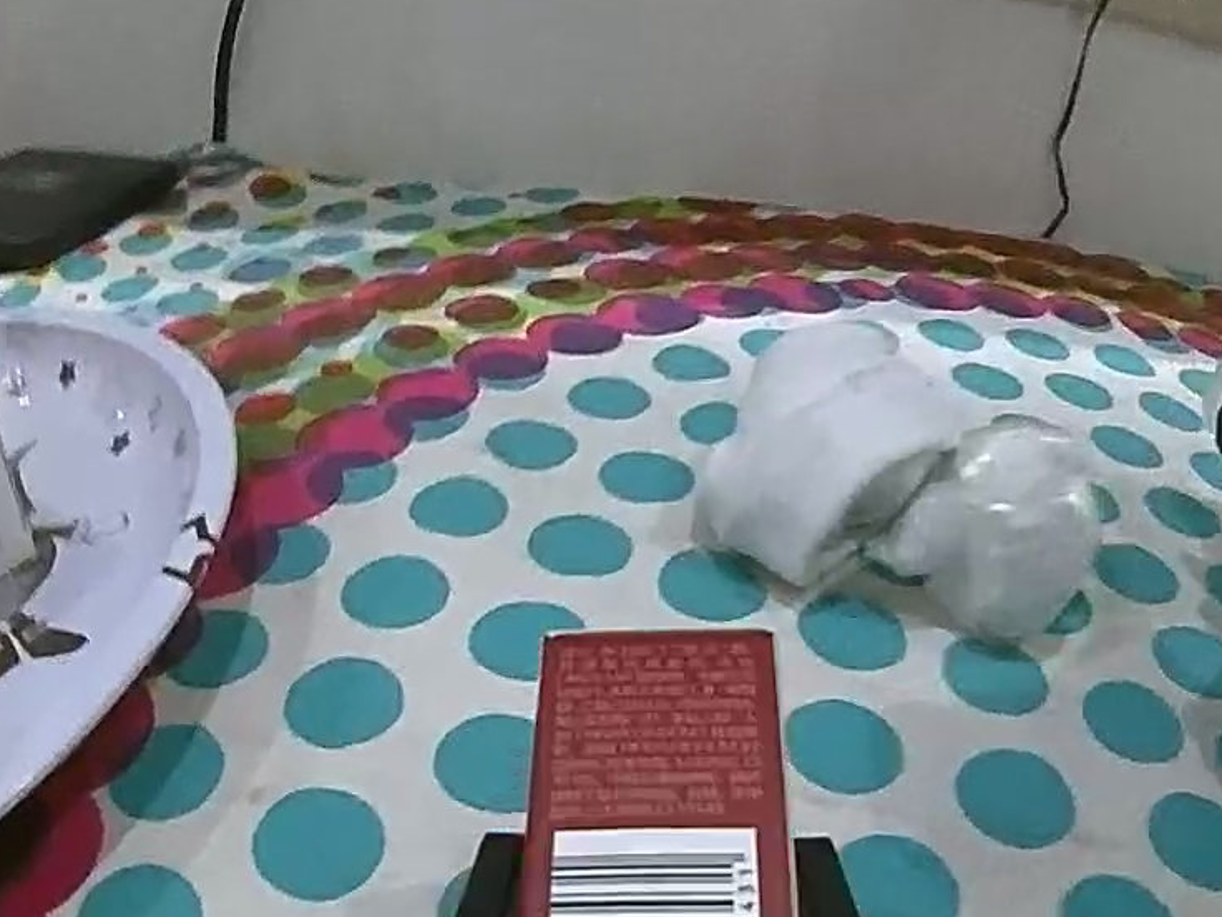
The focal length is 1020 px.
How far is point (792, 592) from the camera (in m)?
0.234
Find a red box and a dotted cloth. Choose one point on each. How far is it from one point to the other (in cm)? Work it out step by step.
Red box: pixel (656, 907), depth ~ 10.0 cm
Dotted cloth: pixel (1171, 774), depth ~ 19.5 cm
Gap in the image plane ~ 11.0 cm
Depth gap = 19.5 - 10.0 = 9.5 cm
Straight-line distance = sqrt(gap in the image plane**2 + depth gap**2) = sqrt(11.0**2 + 9.5**2) = 14.5 cm
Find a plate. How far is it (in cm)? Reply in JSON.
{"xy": [141, 509], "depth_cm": 23.8}
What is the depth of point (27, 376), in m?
0.277
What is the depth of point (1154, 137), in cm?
40.5
